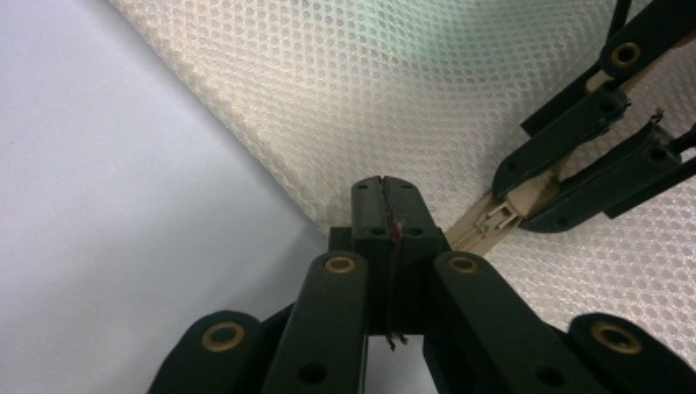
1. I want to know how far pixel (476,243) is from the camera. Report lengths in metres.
0.109 m from the camera.
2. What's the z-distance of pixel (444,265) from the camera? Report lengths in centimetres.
Pixel (444,265) sits about 7.1 cm away.
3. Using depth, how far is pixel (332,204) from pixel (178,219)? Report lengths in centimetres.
roughly 4.8 cm
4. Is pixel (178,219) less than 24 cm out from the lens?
yes
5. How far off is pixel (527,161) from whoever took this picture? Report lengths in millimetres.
Approximately 110 mm.
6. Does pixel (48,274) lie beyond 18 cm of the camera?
no
